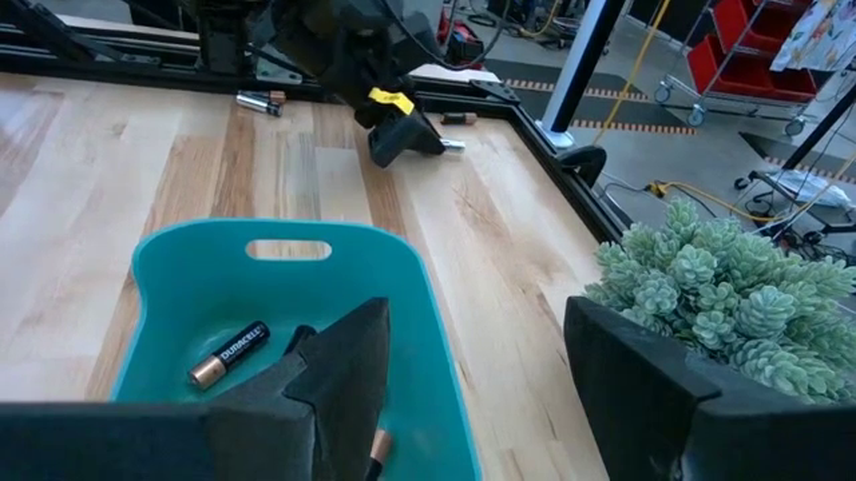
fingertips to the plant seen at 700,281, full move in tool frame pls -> Right: 12.1 cm / down: 3.8 cm / forward: 9.8 cm
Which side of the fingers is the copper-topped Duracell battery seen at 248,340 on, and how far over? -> Left: 12.1 cm
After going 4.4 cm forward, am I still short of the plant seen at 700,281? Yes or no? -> Yes
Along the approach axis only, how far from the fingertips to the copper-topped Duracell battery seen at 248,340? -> ~12.2 cm
